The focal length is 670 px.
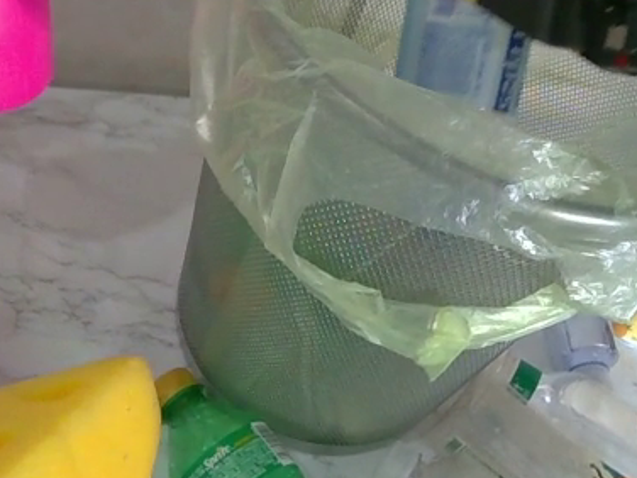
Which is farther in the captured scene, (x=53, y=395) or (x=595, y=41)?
(x=595, y=41)

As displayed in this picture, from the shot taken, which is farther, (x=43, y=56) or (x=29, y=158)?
(x=29, y=158)

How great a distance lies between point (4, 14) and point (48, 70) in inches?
2.03

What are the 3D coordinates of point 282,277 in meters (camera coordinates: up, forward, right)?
(-0.018, 0.323, -0.017)

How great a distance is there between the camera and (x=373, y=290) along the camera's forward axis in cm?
27.5

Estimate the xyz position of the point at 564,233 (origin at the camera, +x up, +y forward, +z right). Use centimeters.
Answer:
(0.2, 22.1, 8.5)

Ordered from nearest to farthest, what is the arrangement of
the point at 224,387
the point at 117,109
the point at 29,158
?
the point at 224,387 < the point at 29,158 < the point at 117,109

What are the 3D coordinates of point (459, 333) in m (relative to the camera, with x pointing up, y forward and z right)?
(-0.041, 0.289, 0.062)

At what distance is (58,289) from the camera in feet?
1.532

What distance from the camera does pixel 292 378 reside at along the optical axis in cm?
37.5

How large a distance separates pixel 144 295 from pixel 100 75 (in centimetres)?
23.3

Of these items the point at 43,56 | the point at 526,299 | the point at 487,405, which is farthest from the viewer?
the point at 487,405

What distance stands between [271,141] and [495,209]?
8.2cm

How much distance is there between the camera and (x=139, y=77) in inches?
24.30

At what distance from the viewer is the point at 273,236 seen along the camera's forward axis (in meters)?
0.260

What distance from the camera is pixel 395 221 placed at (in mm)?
233

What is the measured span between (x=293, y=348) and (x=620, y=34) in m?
0.220

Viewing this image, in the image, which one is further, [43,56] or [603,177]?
[43,56]

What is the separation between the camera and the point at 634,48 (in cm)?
24.9

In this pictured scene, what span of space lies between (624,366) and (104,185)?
18.57 inches

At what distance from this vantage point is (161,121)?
0.596 metres

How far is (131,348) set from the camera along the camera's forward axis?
457 millimetres

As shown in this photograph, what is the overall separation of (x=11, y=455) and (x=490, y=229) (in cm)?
17.7
